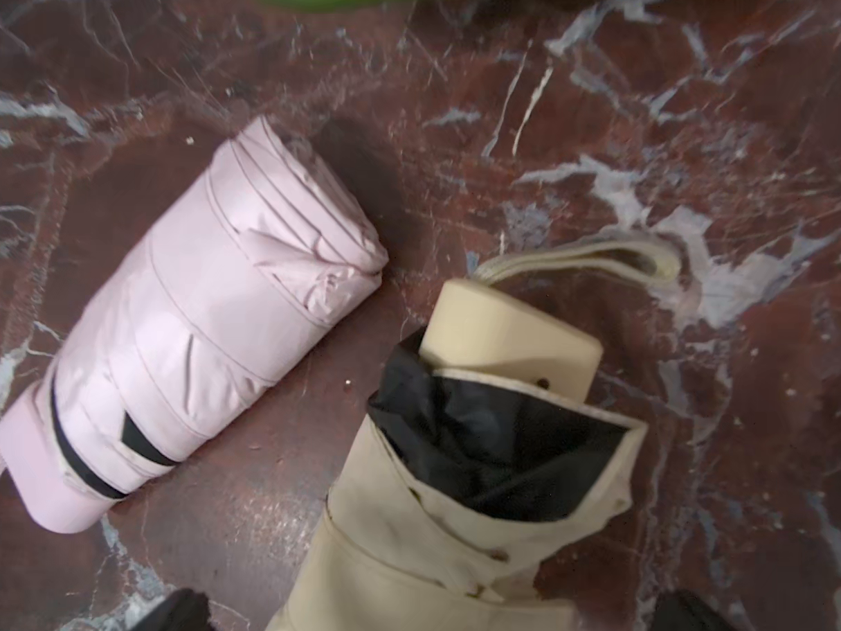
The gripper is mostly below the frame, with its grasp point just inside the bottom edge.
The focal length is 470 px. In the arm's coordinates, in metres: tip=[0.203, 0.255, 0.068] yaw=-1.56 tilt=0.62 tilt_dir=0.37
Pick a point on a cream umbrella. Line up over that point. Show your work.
Cream umbrella: at (450, 500)
Spot straight below the gripper: (448, 582)
Error right in the picture ≈ 0.003 m
Error up in the picture ≈ 0.020 m
Picture right, in the arm's axes = (cos(yaw), sin(yaw)) = (cos(-1.56), sin(-1.56)) = (0.011, -1.000)
Picture up, in the arm's axes = (-sin(yaw), cos(yaw)) = (1.000, 0.011)
Move = error right * picture right + error up * picture up = 0.003 * (0.011, -1.000) + 0.020 * (1.000, 0.011) = (0.020, -0.003) m
New position = tip + move = (0.203, 0.255) + (0.020, -0.003) = (0.223, 0.252) m
Length of the move = sqrt(0.020^2 + (-0.003)^2) = 0.02022 m
Lined up before the move (within 0.02 m)? 0.02022 >= 0.02, so no
